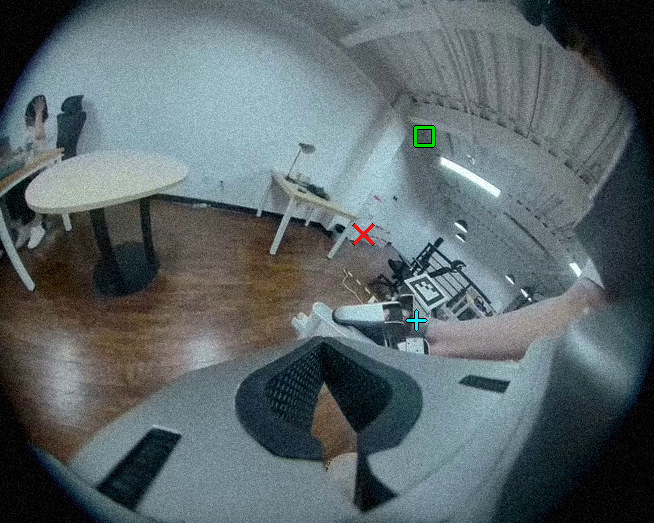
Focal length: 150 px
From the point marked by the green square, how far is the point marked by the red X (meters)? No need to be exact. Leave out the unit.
2.9
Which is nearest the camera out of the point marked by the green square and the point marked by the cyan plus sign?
point marked by the cyan plus sign
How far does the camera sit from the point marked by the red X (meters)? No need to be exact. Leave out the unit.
4.0
